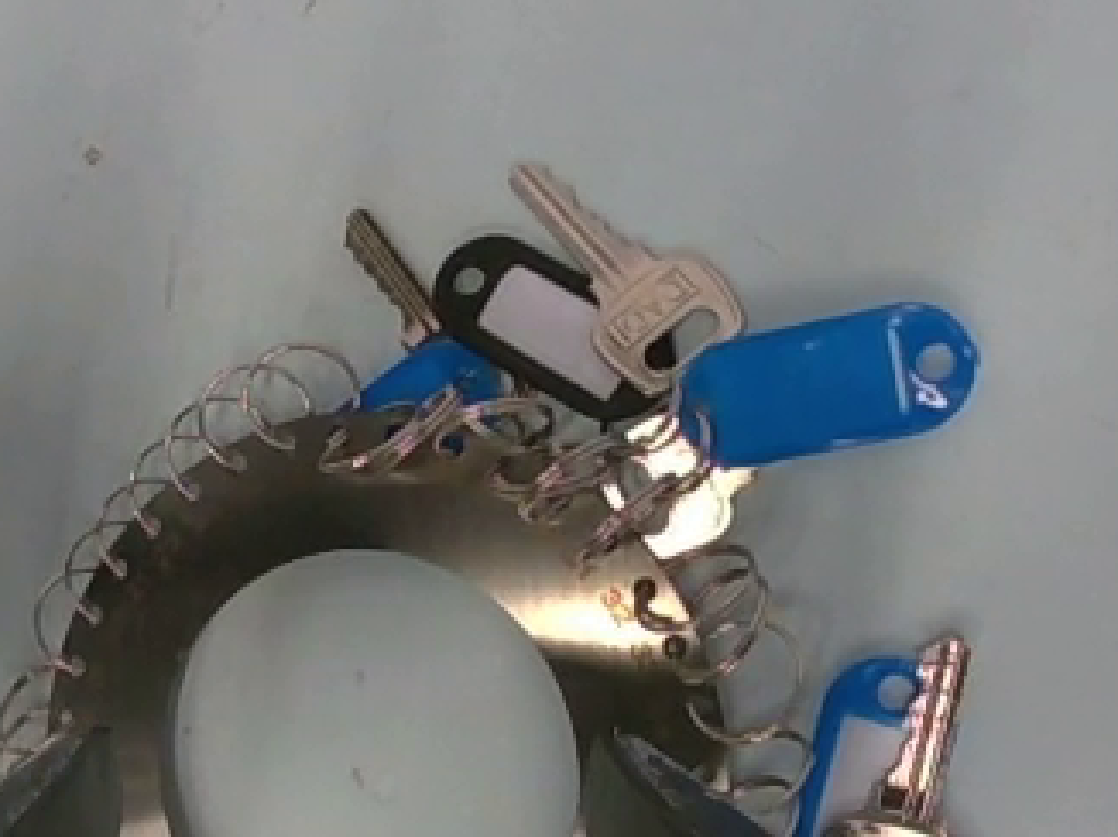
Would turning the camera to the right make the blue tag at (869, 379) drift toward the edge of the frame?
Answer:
No
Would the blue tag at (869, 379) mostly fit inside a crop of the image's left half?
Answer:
No
